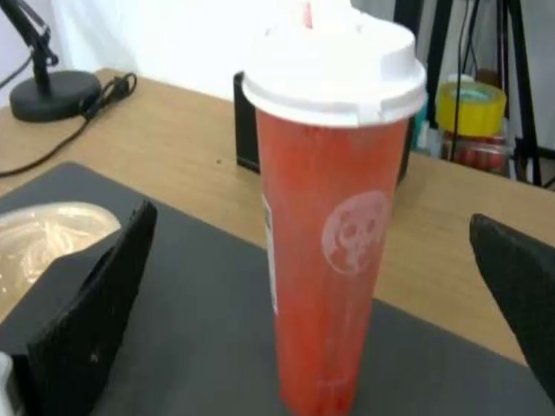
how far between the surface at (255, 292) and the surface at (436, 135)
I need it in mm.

548

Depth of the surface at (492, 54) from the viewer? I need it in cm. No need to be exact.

220

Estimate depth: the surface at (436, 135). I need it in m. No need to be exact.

0.73

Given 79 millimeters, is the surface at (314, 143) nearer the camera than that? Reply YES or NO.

NO.

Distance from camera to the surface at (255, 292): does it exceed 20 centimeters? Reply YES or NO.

YES.

